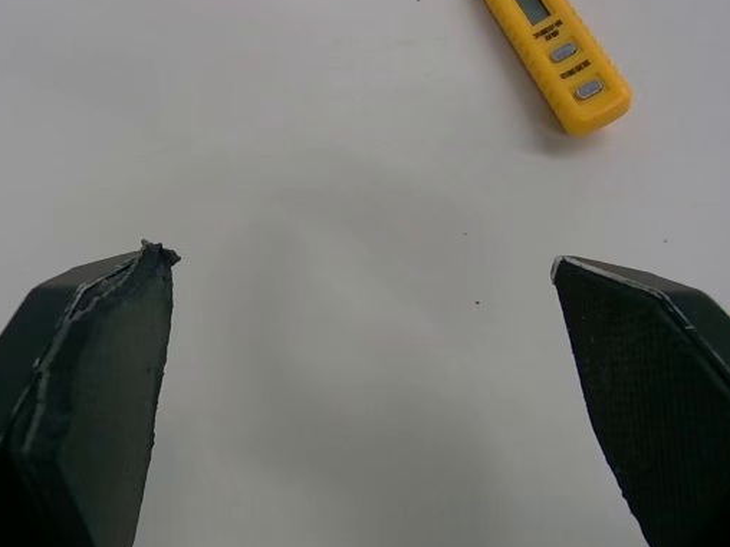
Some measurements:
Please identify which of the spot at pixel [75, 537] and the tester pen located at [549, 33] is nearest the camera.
the spot at pixel [75, 537]
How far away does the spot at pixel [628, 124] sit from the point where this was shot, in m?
approx. 0.162m
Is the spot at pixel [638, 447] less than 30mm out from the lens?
nope
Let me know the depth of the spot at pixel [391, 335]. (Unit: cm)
approx. 13.7cm
